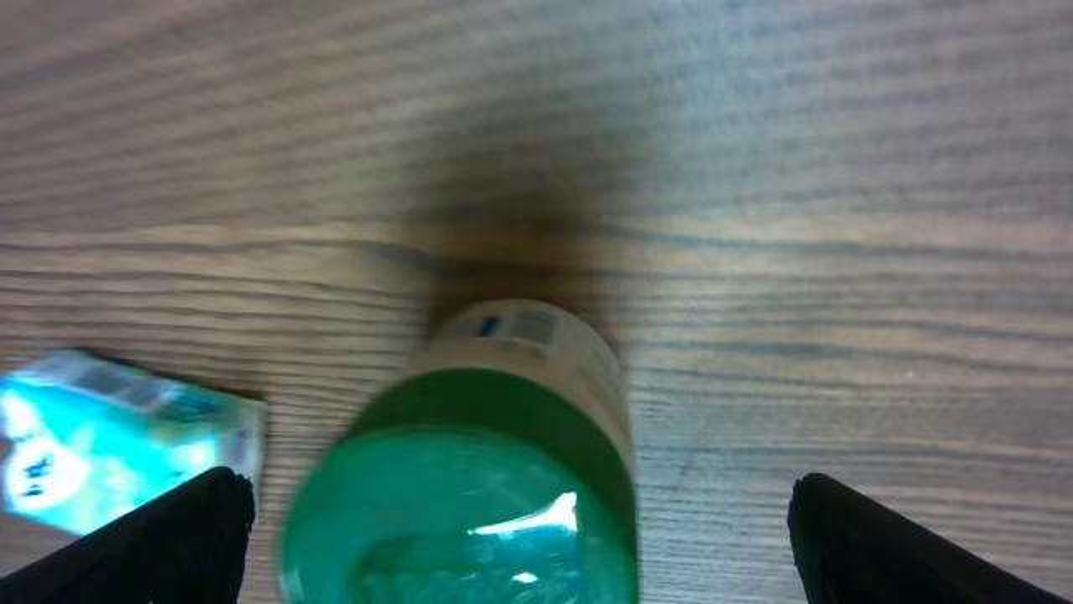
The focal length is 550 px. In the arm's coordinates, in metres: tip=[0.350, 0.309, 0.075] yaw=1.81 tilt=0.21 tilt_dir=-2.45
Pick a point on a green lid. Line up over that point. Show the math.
Green lid: pixel (445, 514)
Where the gripper would land: (530, 499)
Offset right in the picture ≈ -0.012 m
Offset up in the picture ≈ 0.004 m
Picture right, in the arm's axes = (cos(yaw), sin(yaw)) = (cos(1.81), sin(1.81)) = (-0.237, 0.972)
Picture up, in the arm's axes = (-sin(yaw), cos(yaw)) = (-0.972, -0.237)
Move = offset right × picture right + offset up × picture up = -0.012 × (-0.237, 0.972) + 0.004 × (-0.972, -0.237) = (-0.001, -0.013) m
Target = tip + move = (0.350, 0.309) + (-0.001, -0.013) = (0.349, 0.296) m
Length of the move = √((-0.001)² + (-0.013)²) = 0.013 m
Lined up before moving (within 0.02 m)? 0.013 < 0.02, so yes
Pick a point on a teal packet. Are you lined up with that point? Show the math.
Teal packet: pixel (118, 430)
Where the gripper would land: (530, 499)
Offset right in the picture ≈ -0.132 m
Offset up in the picture ≈ -0.021 m (measured in the arm's xy plane; from this camera angle, the point appears above the landing spot)
Picture right, in the arm's axes = (cos(yaw), sin(yaw)) = (cos(1.81), sin(1.81)) = (-0.237, 0.972)
Picture up, in the arm's axes = (-sin(yaw), cos(yaw)) = (-0.972, -0.237)
Move = offset right × picture right + offset up × picture up = -0.132 × (-0.237, 0.972) + (-0.021) × (-0.972, -0.237) = (0.052, -0.123) m
Target = tip + move = (0.350, 0.309) + (0.052, -0.123) = (0.402, 0.186) m
Length of the move = √(0.052² + (-0.123)²) = 0.134 m
Lined up (within 0.02 m)? 0.134 ≥ 0.02, so no
